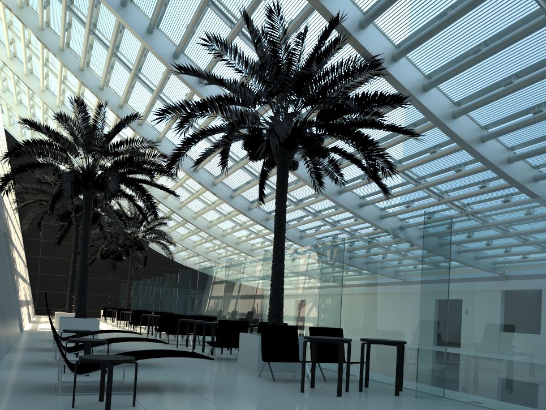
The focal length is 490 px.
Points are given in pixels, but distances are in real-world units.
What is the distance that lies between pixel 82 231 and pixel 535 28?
1140cm

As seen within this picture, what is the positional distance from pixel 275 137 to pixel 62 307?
32.3 meters

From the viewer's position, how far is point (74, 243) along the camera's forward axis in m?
19.0

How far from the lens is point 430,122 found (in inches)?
481

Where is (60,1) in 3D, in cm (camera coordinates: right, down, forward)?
(-700, -656, 1767)

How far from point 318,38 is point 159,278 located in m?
17.7

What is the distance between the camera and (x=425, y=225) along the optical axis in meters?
7.10

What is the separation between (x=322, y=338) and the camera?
6484 mm

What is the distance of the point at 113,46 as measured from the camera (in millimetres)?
17410

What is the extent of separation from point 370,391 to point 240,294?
8016mm

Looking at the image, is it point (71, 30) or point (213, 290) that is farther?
point (71, 30)

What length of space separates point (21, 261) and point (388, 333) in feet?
75.9

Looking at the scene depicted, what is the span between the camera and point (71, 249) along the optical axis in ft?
119

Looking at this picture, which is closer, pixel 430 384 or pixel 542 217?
pixel 542 217

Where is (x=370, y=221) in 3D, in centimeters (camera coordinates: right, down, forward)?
(344, 61, 1766)

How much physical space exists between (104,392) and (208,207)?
1985cm

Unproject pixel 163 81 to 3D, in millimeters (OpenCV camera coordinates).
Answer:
(-3603, -3951, 17138)

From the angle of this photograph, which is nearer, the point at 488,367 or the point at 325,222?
the point at 488,367

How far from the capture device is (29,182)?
36.1 metres

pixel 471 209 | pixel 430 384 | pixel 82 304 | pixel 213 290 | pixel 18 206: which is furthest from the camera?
pixel 18 206

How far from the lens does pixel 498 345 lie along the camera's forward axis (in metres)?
6.14

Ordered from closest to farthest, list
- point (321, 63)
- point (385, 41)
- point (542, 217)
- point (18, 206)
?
1. point (542, 217)
2. point (321, 63)
3. point (385, 41)
4. point (18, 206)

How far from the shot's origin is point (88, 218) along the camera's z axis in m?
13.9
